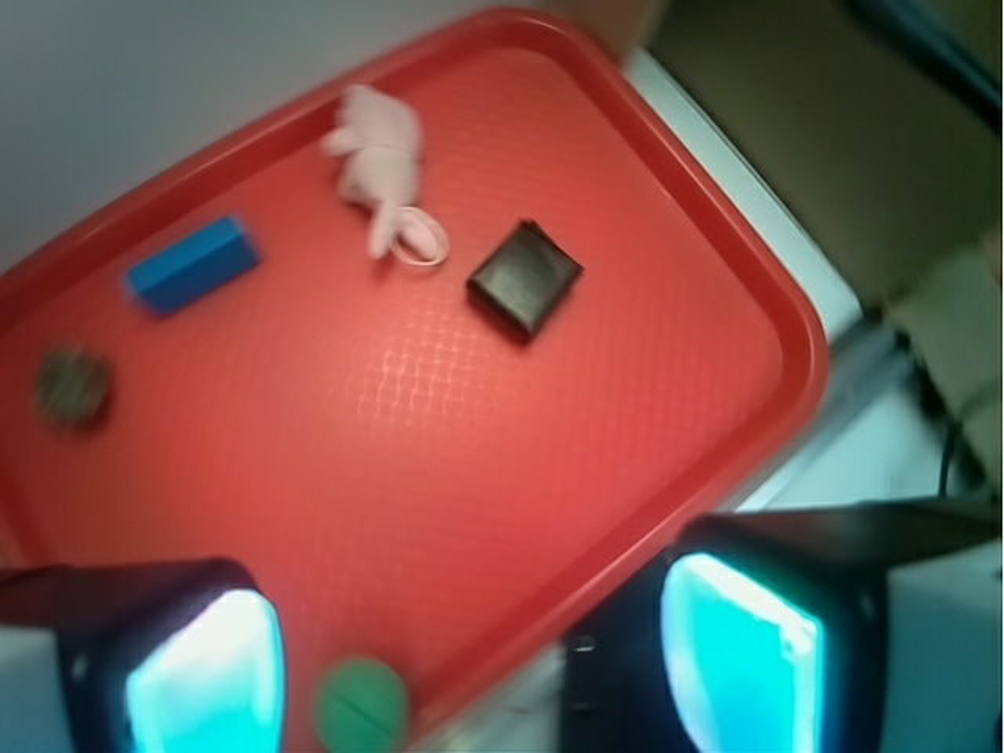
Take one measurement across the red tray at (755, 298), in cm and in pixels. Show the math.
Actual size ≈ 32.9 cm
Edge pixels: (194, 155), (559, 636)
Size in the image = √((559 - 194)² + (636 - 155)²) = 604 px
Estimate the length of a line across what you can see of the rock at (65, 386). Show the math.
Actual size ≈ 3.7 cm
Edge pixels: (37, 377), (105, 400)
Size in the image = √((105 - 37)² + (400 - 377)²) = 72 px
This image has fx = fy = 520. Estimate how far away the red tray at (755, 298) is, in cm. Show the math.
Depth = focal length × actual size / size in the image = 520 × 32.9 / 604 = 28.3 cm
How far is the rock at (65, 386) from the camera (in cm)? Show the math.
Depth = focal length × actual size / size in the image = 520 × 3.7 / 72 = 26.7 cm
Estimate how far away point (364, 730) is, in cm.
22.4
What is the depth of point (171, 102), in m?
0.27
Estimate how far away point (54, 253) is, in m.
0.27
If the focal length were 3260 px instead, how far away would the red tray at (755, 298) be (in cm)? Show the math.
Depth = focal length × actual size / size in the image = 3260 × 32.9 / 604 = 177.6 cm
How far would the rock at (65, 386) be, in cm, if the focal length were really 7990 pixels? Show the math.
Depth = focal length × actual size / size in the image = 7990 × 3.7 / 72 = 410.6 cm
